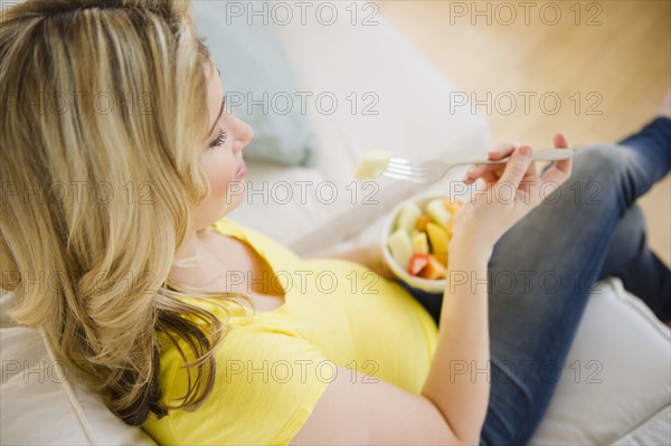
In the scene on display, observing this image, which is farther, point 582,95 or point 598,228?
point 582,95

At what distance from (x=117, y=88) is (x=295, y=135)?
64 cm

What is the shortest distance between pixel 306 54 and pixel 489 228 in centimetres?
66

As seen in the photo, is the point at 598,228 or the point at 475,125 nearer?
the point at 598,228

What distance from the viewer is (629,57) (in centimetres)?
164

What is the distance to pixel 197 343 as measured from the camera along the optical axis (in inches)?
24.8

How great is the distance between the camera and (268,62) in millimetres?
1138

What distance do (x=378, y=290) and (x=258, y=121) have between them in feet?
1.32

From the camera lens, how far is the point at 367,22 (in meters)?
1.27

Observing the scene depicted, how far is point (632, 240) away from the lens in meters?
1.06

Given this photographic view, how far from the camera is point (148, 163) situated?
0.52m

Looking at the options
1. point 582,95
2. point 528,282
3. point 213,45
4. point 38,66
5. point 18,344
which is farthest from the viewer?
point 582,95

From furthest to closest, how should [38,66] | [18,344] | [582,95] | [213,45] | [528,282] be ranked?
[582,95], [213,45], [528,282], [18,344], [38,66]

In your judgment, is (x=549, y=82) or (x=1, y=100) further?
(x=549, y=82)

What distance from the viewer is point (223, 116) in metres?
0.63

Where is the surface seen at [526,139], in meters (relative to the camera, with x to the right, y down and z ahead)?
(0.52, -0.23, 1.59)

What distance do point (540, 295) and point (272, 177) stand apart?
540 millimetres

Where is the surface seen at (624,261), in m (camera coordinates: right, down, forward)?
(0.53, 0.07, 1.06)

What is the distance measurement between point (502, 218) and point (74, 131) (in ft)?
1.77

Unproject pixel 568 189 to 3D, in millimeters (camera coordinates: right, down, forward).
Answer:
(388, -56, 965)

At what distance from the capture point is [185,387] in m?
0.63

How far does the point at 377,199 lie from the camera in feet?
3.67

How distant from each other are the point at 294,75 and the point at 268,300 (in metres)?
0.62
